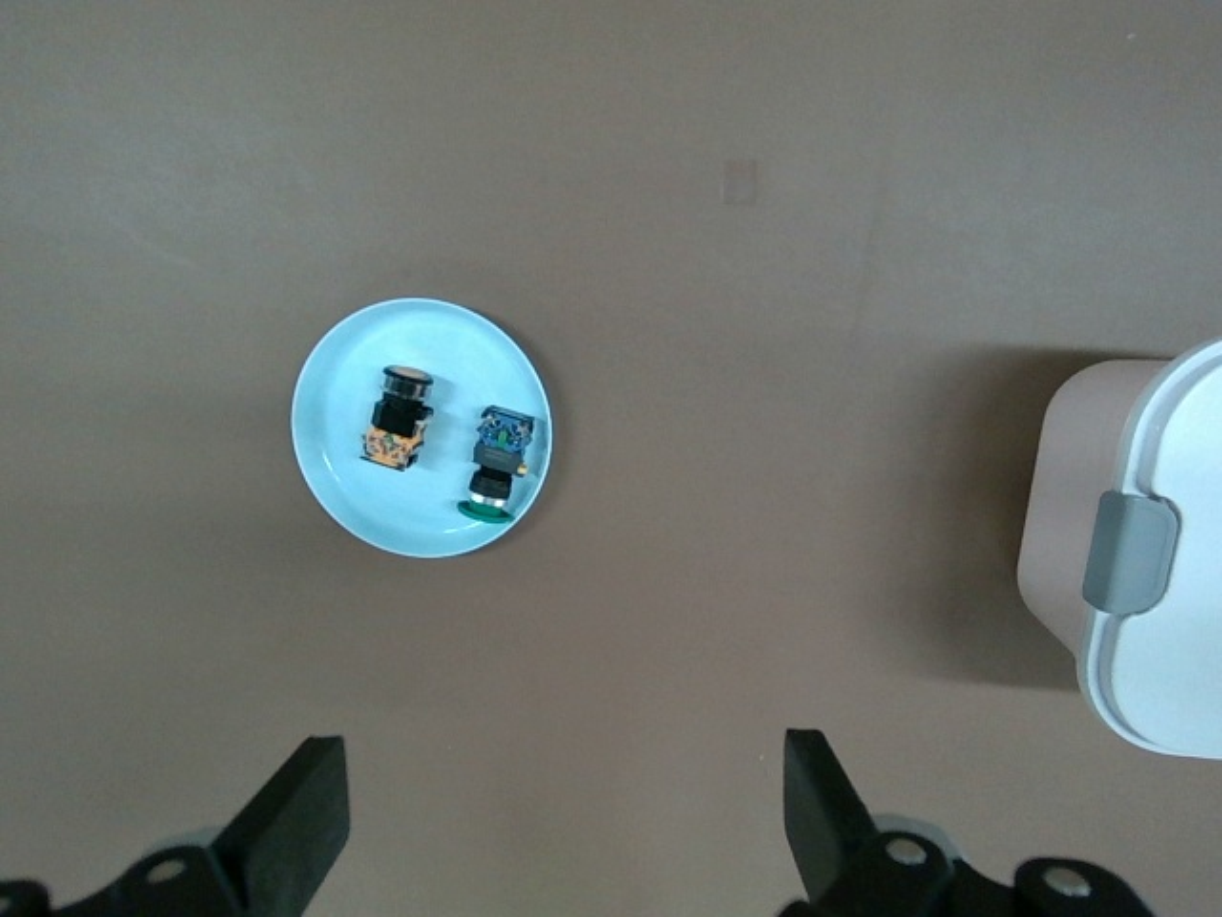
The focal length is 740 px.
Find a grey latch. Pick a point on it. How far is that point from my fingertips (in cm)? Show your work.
Where the fingertips would meet: at (570, 746), depth ≈ 16.4 cm
Grey latch: at (1135, 526), depth ≈ 37.9 cm
Forward = object depth − fingertip depth = 37.9 − 16.4 = 21.5 cm
Right of the fingertips ≈ 27.8 cm
Down from the fingertips ≈ -3.1 cm
Total distance = √(forward² + right² + down²) = √(21.5² + 27.8² + (-3.1)²) = 35.3 cm
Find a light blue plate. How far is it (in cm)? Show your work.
Pixel: (405, 511)
Edges: (304, 369), (538, 486)
Apparent size = √((538 − 304)² + (486 − 369)²) = 262 px
Actual size ≈ 18.3 cm
Distance = focal length × actual size ÷ apparent size = 740 × 18.3 ÷ 262 = 51.7 cm
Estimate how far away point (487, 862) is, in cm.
61.2
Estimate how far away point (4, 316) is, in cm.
52.9
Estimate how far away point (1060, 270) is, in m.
0.501
